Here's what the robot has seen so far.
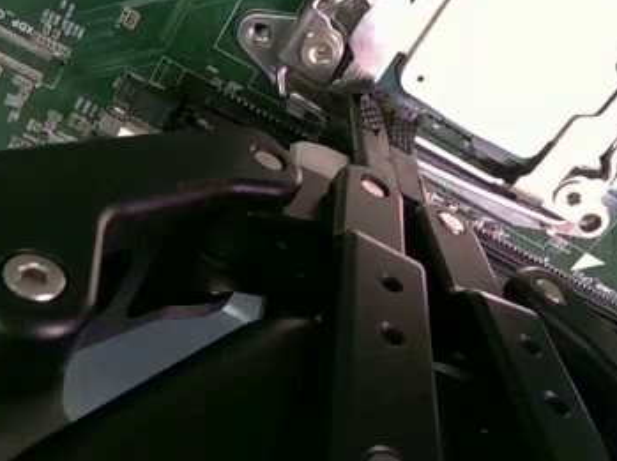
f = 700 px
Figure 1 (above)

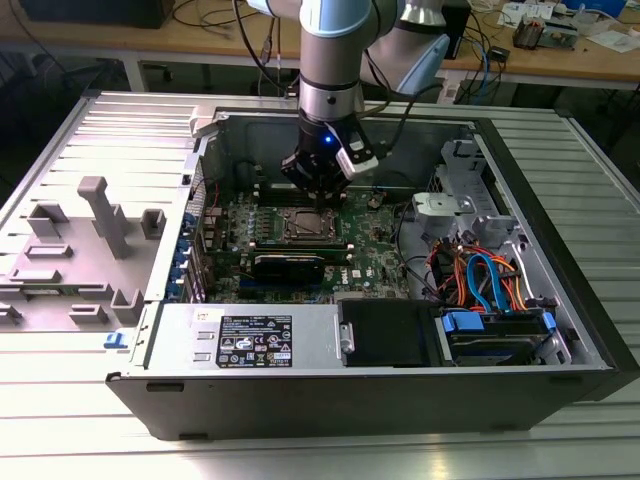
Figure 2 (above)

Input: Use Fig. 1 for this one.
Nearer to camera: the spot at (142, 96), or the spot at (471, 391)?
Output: spot at (471, 391)
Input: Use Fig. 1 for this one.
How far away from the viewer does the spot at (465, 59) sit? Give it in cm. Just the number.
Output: 14.3
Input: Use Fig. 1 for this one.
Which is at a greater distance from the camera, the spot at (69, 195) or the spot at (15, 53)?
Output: spot at (15, 53)
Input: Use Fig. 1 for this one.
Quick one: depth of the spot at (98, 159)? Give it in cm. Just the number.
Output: 9.4
